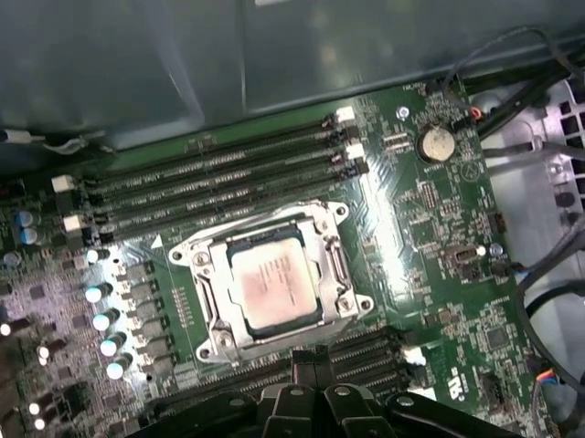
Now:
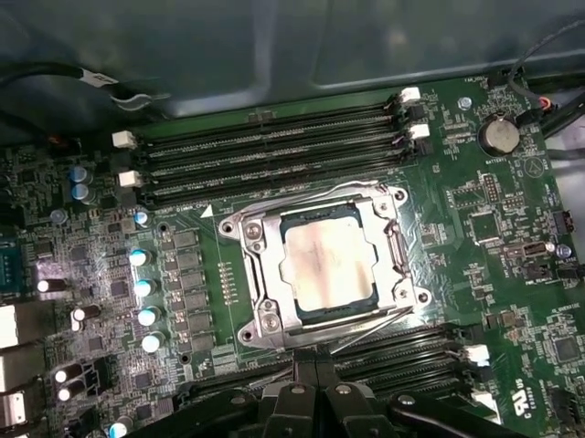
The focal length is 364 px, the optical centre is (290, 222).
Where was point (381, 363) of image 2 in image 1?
hidden
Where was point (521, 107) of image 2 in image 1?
[458, 111]
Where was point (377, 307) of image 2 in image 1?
[322, 319]
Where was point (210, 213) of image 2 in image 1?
[160, 244]
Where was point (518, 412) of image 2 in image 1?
[453, 396]
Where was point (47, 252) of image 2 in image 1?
[6, 294]
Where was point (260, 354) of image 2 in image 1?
[219, 368]
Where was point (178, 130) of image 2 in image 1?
[120, 164]
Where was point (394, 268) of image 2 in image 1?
[337, 282]
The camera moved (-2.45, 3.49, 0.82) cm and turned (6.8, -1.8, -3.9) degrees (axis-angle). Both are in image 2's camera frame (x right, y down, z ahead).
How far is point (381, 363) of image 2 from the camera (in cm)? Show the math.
Match in image 1: hidden, so can't triangulate
Estimated depth ≈ 18.3 cm
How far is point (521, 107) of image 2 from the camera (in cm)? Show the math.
Match in image 1: (458, 111)
Lens distortion: small
Without the rotation = (458, 111) rotated by (-6.8, 1.8, 3.9) degrees = (473, 167)
Disparity in y = 167 − 107 = 60 px
Pixels from centre = 167 − 222 = -55 px
Depth = (focal length × move down − pixels from centre × move ahead) / disparity = (364 × 3.49 − (-55) × 0.82) / 60 = (1270.36 − (-45.1)) / 60 = 1315.46 / 60 = 21.9 cm
